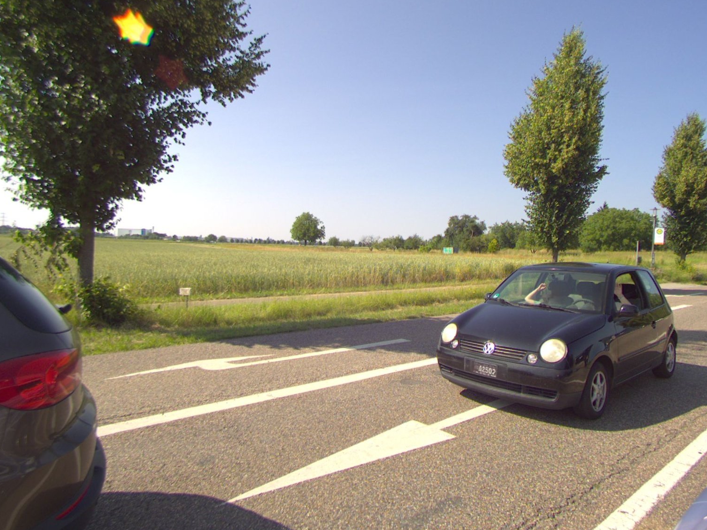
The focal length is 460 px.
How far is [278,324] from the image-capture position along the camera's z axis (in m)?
9.71

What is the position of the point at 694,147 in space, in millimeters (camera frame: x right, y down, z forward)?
(24139, -8010, 32895)

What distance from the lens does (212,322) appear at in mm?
10323

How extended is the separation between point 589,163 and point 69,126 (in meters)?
19.0

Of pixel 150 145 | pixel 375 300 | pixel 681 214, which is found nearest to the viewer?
pixel 150 145

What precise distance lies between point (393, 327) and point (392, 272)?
1265 cm

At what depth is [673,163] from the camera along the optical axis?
33848mm

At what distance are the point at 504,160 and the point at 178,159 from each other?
16.2 m

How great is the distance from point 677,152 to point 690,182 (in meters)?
2.72

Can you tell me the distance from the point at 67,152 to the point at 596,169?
19.5 meters

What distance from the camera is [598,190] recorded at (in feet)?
67.6

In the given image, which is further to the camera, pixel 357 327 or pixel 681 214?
pixel 681 214

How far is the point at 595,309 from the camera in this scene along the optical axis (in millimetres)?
4739

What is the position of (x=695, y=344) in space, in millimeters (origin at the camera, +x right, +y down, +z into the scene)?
(5972, 1336, 8175)

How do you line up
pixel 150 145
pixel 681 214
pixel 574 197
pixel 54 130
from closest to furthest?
1. pixel 54 130
2. pixel 150 145
3. pixel 574 197
4. pixel 681 214

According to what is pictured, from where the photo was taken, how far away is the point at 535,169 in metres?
20.1

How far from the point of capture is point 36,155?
7.81m

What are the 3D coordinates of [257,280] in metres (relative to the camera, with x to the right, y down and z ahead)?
(-3.59, 0.56, 17.40)

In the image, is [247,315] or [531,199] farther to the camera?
[531,199]

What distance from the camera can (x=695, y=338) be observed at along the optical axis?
8.69 metres

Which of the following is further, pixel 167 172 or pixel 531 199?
pixel 531 199

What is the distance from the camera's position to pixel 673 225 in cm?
3427

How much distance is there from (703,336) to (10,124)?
12.9 metres
